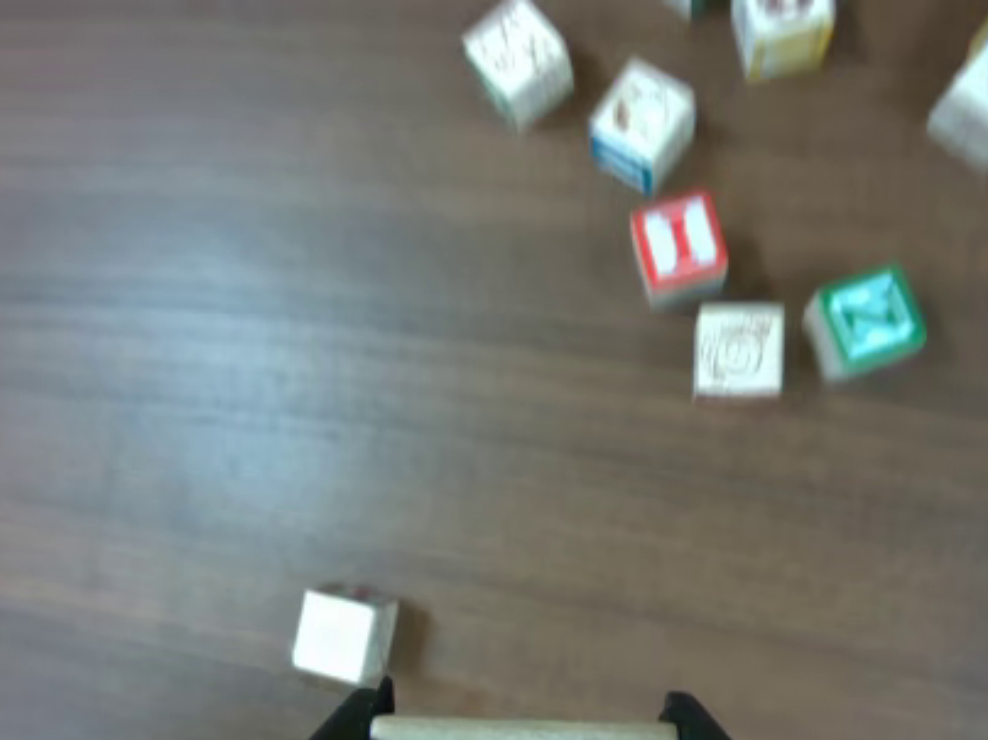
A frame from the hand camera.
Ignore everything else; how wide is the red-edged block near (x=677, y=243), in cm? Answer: 3.1 cm
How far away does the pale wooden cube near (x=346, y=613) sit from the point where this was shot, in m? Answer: 0.309 m
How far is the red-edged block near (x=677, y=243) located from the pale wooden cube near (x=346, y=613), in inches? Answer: 7.5 in
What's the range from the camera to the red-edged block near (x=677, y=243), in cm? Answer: 29.7 cm
